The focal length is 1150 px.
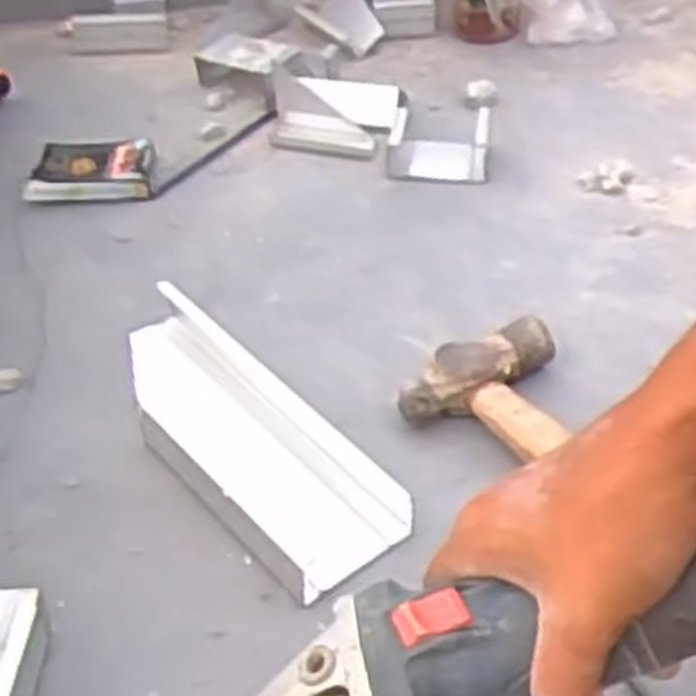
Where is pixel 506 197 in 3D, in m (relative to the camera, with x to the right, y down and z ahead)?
(0.123, -0.116, 0.889)

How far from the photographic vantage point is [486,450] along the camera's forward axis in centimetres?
67.4

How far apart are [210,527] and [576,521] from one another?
295 mm

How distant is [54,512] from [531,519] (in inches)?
13.31

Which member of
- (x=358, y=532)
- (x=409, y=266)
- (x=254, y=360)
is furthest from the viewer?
(x=409, y=266)

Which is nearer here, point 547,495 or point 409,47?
point 547,495

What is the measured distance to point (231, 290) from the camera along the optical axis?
792 millimetres

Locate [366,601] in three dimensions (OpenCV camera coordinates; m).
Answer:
(0.007, 0.098, 0.444)

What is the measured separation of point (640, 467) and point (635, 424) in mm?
15

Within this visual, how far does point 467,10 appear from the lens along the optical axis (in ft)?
3.579

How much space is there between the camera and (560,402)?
0.707 meters

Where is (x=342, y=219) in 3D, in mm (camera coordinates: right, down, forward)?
(-4, -97, 872)

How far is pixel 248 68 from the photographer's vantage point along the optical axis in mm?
999

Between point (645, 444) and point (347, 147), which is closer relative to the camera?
point (645, 444)

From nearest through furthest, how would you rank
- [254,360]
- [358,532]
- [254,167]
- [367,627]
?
[367,627] < [358,532] < [254,360] < [254,167]

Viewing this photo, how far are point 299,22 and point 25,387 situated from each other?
0.518m

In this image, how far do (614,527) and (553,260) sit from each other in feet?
1.523

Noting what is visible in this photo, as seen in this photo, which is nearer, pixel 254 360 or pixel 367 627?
pixel 367 627

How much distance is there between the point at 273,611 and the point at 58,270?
33.7 cm

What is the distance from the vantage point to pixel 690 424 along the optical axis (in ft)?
1.222

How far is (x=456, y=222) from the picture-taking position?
0.870 m

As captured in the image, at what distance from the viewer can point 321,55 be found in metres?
1.005

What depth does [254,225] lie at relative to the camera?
86.0 centimetres
